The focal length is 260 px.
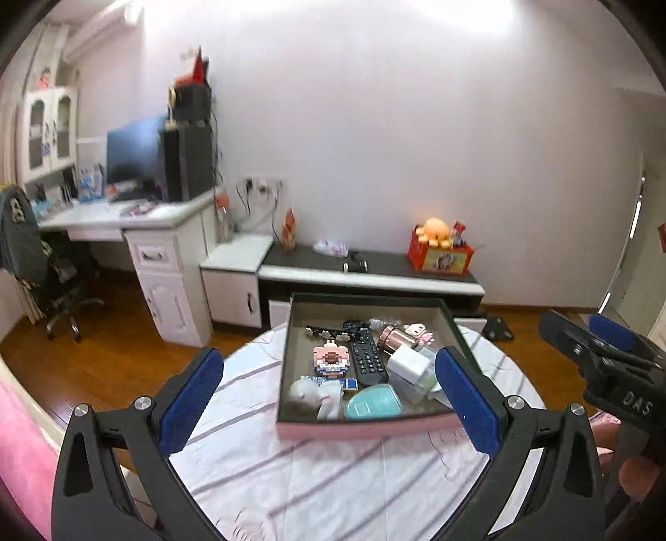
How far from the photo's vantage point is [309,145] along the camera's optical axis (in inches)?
48.48

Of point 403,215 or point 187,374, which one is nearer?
point 187,374

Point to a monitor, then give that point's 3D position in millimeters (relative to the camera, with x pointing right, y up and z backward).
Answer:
(133, 152), at (-1130, 712, -1058)

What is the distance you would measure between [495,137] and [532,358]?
146.3cm

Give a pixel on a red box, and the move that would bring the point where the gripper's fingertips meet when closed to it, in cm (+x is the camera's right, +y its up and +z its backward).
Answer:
(441, 256), offset (62.2, 13.0, -115.9)

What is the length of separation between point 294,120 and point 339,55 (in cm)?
44.6

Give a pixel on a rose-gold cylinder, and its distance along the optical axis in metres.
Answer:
(398, 336), 0.386 metres

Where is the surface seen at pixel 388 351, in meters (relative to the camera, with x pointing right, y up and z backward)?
(0.098, -0.122, -0.387)

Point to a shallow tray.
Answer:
(366, 427)

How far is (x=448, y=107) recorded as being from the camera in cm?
107.9

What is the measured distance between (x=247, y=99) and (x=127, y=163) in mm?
823

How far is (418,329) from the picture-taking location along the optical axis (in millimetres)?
418

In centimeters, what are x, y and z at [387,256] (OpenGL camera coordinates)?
(35.5, 10.2, -146.7)

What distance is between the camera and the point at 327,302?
17.76 inches

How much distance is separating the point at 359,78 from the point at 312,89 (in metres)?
0.25

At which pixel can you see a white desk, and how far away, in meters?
(125,221), 0.857 meters

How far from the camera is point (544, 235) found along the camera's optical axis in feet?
4.59

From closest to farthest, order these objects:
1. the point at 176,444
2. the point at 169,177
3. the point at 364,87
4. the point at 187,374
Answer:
the point at 176,444 < the point at 187,374 < the point at 169,177 < the point at 364,87

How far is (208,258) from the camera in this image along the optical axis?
121.9 cm

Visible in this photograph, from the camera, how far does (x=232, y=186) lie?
52.59 inches

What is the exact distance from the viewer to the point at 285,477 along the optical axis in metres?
0.22

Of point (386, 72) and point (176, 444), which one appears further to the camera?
point (386, 72)

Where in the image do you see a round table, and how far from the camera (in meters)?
(333, 470), 0.230 meters
